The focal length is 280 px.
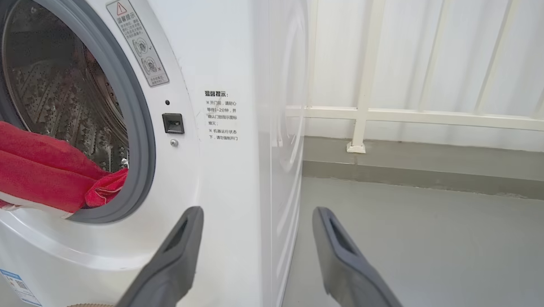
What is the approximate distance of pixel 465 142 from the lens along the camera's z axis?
3.479ft

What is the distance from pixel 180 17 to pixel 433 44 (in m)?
0.936

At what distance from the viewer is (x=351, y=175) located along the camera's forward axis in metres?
0.979

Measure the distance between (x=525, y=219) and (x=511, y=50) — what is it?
50.8cm

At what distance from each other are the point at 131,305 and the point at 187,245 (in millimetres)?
23

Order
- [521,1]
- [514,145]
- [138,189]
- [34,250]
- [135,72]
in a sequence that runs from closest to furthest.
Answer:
1. [135,72]
2. [138,189]
3. [34,250]
4. [521,1]
5. [514,145]

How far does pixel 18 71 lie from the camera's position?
40.3 centimetres

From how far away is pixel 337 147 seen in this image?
107.5cm

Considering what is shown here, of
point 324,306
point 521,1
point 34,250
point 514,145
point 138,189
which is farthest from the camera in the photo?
point 514,145

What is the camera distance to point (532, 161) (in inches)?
37.60

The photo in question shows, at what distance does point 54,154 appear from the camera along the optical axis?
32.5 centimetres

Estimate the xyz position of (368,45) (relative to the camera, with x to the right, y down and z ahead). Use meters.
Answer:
(0.296, -0.334, 0.904)

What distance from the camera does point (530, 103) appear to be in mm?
943

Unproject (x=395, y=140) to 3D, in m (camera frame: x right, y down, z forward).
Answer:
(0.474, -0.048, 1.114)

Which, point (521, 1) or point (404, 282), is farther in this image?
point (521, 1)

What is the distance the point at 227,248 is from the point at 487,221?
2.624 ft

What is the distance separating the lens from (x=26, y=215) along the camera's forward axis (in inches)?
16.08

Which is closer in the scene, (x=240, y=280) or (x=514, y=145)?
(x=240, y=280)

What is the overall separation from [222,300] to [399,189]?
0.751 metres

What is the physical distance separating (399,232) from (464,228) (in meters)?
0.177

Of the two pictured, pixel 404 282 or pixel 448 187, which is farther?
pixel 448 187

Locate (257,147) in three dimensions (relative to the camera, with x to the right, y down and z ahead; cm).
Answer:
(-1.4, -0.5, 25.3)

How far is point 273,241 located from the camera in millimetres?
364
